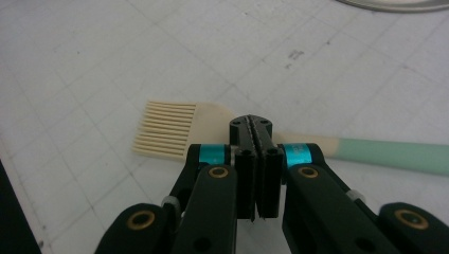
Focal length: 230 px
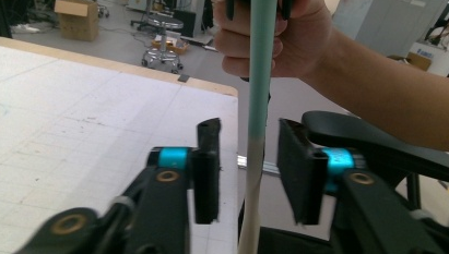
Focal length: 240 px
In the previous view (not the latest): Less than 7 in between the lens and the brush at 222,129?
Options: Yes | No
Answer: Yes
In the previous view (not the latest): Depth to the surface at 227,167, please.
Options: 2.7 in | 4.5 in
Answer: 2.7 in
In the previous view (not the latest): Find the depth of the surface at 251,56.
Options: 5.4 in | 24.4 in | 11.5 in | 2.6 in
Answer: 5.4 in
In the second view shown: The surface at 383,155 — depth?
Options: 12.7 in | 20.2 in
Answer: 12.7 in
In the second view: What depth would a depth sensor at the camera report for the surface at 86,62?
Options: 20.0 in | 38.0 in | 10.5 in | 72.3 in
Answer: 20.0 in
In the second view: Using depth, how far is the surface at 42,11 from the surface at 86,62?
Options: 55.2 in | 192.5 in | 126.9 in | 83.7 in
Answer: 126.9 in
